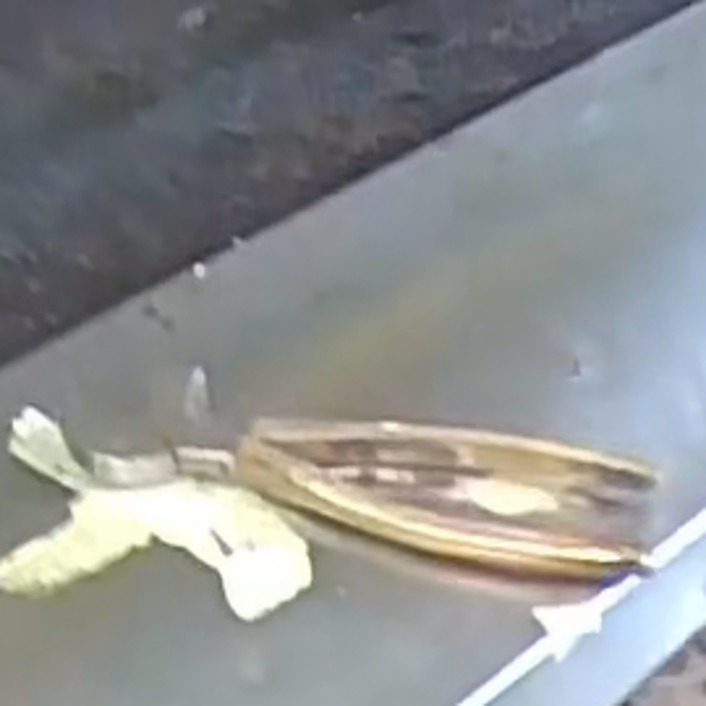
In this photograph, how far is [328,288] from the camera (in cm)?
65.0

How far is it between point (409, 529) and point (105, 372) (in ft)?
0.411

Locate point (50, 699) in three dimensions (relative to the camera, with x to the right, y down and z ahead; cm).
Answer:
(-8.5, 9.8, 49.0)

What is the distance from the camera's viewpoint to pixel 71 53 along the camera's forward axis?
864 mm

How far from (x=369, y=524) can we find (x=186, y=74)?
37.5cm

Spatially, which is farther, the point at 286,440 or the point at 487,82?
the point at 487,82

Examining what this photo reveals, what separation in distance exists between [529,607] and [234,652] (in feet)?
0.291

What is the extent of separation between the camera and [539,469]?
54.7cm

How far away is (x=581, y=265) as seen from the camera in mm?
686

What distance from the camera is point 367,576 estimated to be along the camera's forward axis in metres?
0.528

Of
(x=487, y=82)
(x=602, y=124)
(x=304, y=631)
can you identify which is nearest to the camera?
(x=304, y=631)

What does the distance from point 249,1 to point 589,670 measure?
1.557ft

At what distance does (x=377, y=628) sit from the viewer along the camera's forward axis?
0.510 meters

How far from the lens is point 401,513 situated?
527 millimetres

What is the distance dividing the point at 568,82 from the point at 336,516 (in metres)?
0.285

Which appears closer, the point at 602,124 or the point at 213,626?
the point at 213,626

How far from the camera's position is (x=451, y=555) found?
1.715 ft

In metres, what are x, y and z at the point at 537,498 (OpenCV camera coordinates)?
(0.059, 0.046, 0.550)

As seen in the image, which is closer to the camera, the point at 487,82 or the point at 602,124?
the point at 602,124

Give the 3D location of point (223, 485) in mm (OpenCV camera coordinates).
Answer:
(-40, 41, 542)

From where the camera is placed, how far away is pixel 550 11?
0.882 meters

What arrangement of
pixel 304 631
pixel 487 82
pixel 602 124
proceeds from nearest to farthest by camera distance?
pixel 304 631 < pixel 602 124 < pixel 487 82
